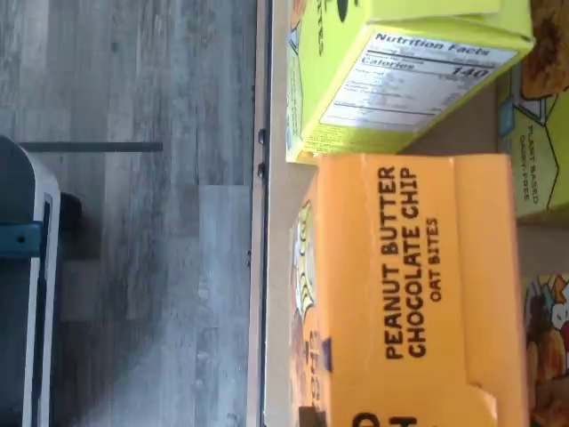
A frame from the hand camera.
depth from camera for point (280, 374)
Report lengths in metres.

Around 0.268 metres.

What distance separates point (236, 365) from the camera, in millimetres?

Maybe 955 millimetres.

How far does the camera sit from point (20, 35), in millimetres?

Close to 1027 millimetres.

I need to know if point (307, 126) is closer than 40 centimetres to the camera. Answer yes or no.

Yes.

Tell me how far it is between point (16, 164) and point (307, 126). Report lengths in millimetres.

Looks like 555 millimetres.

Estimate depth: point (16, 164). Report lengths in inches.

Roughly 26.0 inches.

